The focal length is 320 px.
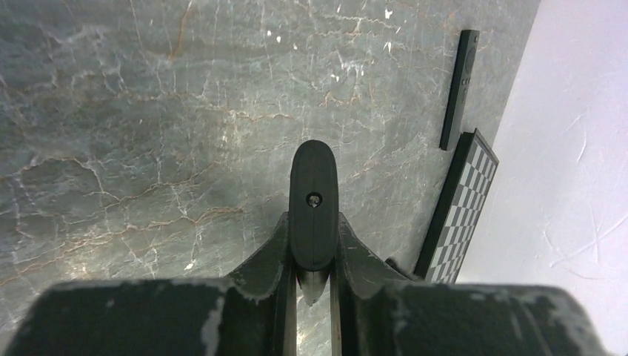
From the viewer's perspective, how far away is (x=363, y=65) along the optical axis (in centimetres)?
24.3

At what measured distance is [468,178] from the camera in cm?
53.5

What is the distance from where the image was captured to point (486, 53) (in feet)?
1.573

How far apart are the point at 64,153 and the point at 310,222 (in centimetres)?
9.4

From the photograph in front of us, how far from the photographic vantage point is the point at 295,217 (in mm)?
97

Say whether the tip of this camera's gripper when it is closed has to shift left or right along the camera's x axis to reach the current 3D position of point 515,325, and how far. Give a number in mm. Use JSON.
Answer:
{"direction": "right", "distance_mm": 21}

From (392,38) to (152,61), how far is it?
0.652 feet

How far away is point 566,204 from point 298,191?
78.8 cm

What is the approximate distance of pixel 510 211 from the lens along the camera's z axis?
733 millimetres

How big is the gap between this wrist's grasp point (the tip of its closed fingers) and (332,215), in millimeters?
52

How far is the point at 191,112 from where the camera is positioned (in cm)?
14.8

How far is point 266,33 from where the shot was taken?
6.58 inches

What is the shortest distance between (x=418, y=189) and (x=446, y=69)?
151 mm

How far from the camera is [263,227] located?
8.22 inches

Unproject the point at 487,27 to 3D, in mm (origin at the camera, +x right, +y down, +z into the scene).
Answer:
(241, -216, 453)

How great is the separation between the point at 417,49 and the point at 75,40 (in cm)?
27.3

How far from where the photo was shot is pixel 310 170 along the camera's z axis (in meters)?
0.100

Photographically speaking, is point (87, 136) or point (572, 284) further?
point (572, 284)

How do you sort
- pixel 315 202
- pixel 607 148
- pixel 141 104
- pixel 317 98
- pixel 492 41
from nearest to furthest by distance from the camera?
pixel 315 202 < pixel 141 104 < pixel 317 98 < pixel 492 41 < pixel 607 148

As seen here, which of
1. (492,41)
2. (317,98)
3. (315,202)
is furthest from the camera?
(492,41)

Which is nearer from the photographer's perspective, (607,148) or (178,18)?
(178,18)

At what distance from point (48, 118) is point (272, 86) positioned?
4.03 inches

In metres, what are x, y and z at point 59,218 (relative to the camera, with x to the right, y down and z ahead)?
(-0.098, 0.015, 0.119)

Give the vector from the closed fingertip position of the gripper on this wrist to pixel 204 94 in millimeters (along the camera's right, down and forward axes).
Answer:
(-52, -58, 1)

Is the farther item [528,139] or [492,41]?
[528,139]

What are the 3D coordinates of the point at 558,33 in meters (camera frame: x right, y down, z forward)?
(0.527, -0.321, 0.697)

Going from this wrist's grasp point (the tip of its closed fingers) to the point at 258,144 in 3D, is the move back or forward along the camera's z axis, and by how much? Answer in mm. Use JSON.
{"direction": "forward", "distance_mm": 36}
